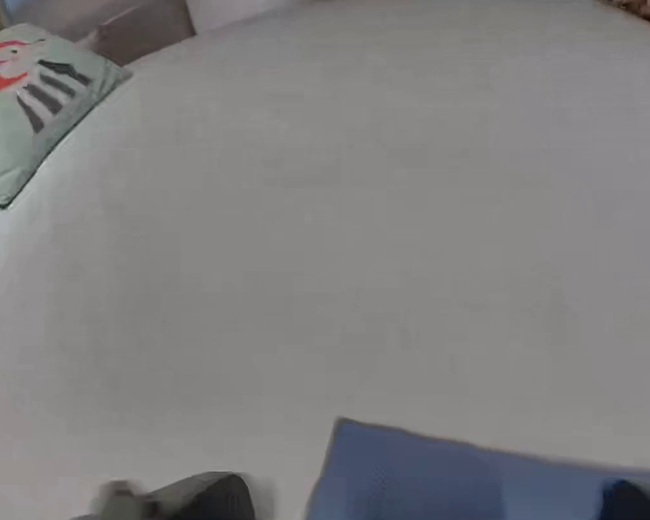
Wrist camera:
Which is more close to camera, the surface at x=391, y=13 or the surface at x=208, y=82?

the surface at x=208, y=82

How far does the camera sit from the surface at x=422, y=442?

110 millimeters

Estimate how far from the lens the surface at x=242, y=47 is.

550 millimeters

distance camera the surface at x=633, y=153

181 millimeters

